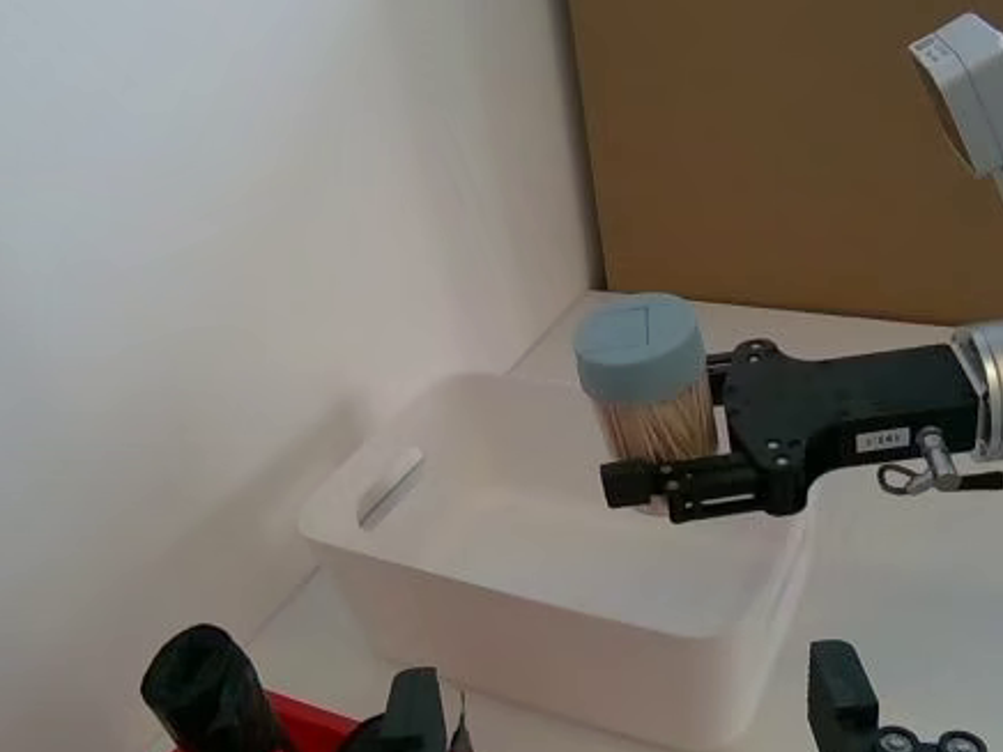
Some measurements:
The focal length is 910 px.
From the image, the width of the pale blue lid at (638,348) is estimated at 47 mm.
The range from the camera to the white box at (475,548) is 688 mm.
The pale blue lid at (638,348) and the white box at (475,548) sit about 387 mm from each other.
